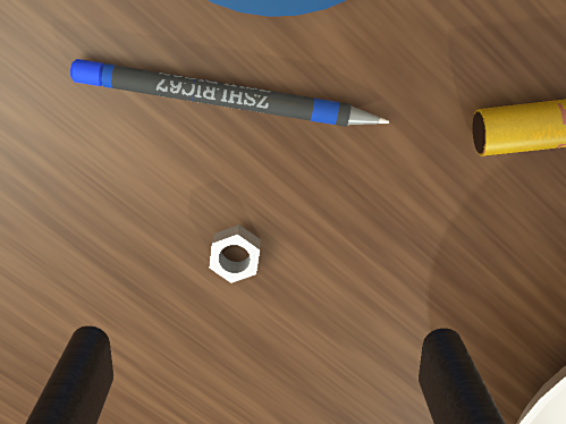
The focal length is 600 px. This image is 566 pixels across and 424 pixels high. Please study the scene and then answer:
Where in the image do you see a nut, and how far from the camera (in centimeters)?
(231, 266), 20.7 centimeters

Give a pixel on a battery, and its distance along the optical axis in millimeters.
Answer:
(548, 125), 178 millimeters

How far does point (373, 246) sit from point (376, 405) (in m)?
0.069

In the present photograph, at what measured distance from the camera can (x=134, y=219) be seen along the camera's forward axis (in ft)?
0.673

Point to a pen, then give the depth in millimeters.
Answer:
(220,94), 182 millimeters

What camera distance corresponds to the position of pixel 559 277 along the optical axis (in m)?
0.213

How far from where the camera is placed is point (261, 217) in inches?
8.06

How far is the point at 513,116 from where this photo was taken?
179 mm

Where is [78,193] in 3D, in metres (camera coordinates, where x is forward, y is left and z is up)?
(0.202, 0.069, 0.006)

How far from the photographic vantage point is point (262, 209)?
0.204 metres

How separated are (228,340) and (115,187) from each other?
0.233ft

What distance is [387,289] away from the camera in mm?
216

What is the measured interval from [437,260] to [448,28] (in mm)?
77

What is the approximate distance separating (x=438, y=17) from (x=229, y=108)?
0.068 meters

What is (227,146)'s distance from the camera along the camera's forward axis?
0.640 feet

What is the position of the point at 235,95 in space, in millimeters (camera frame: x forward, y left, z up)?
(182, 14, 35)

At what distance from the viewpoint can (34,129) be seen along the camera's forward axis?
0.193 meters
